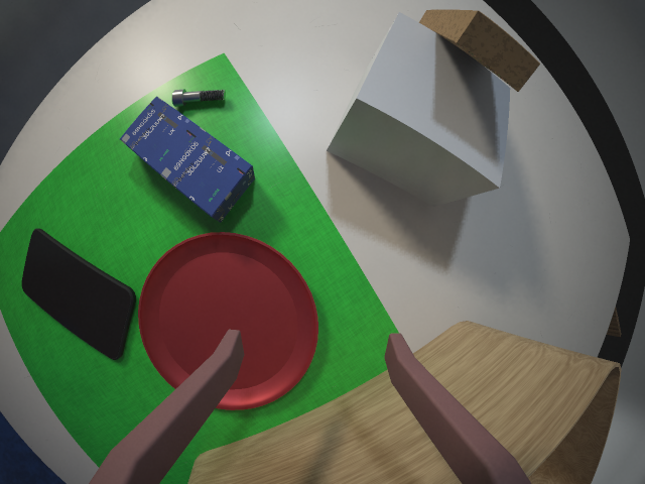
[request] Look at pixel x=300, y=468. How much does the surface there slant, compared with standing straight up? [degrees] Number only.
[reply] 0
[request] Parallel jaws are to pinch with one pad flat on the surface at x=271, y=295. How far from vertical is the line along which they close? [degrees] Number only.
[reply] 0
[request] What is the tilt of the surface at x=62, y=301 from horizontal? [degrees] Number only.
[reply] 0
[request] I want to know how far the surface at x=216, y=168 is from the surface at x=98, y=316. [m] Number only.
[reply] 0.16
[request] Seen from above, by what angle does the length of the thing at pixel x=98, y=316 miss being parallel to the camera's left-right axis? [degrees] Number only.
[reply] 23
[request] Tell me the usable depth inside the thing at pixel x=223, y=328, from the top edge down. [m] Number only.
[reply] 0.01
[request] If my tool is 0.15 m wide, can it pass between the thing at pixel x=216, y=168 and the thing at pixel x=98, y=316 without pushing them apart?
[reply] no
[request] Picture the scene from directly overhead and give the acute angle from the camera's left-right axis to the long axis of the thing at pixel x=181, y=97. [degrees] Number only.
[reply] 1
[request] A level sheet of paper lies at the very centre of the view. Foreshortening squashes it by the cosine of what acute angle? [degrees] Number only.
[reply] 11
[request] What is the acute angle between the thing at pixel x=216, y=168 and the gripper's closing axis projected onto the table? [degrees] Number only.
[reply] 35
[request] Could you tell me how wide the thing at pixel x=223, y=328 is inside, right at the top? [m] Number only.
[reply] 0.14
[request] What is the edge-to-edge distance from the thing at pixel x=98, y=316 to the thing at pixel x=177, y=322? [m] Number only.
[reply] 0.01
